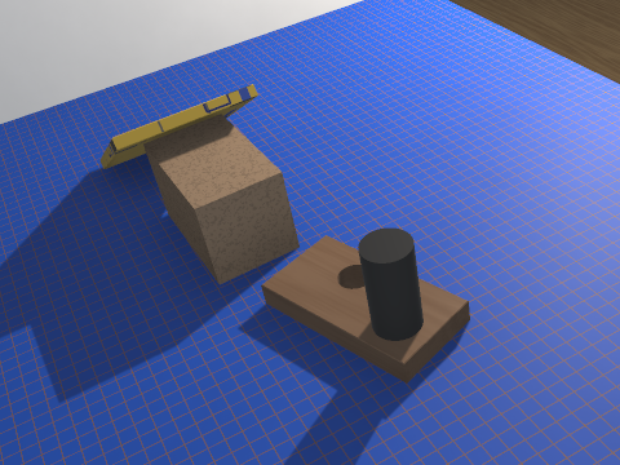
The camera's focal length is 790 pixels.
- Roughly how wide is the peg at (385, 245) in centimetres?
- 2.8 centimetres
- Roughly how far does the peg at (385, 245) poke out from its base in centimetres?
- 5.4 centimetres
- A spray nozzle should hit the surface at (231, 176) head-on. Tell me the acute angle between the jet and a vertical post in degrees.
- 0°
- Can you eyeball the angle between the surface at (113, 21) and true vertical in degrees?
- 0°
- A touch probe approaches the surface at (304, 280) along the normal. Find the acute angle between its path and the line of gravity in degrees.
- 0°
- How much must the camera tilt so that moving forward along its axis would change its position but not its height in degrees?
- 37°
